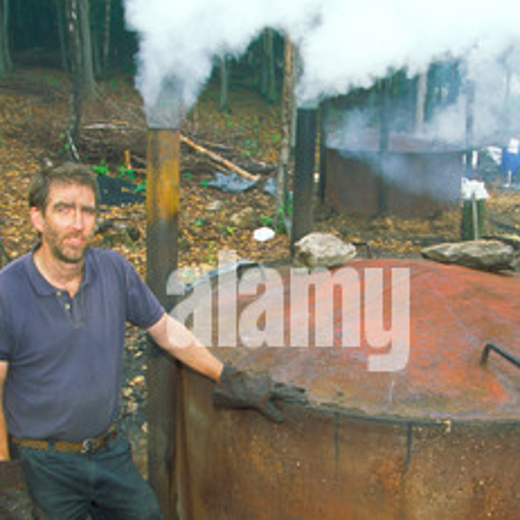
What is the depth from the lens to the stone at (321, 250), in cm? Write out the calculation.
Opposite edges: (294, 250), (356, 250)
Actual span across the view ≈ 37.6 cm
Span in the image = 356 - 294 = 62 px
Focal length ≈ 740 px
Depth = focal length × actual span / span in the image = 740 × 37.6 / 62 = 448.8 cm
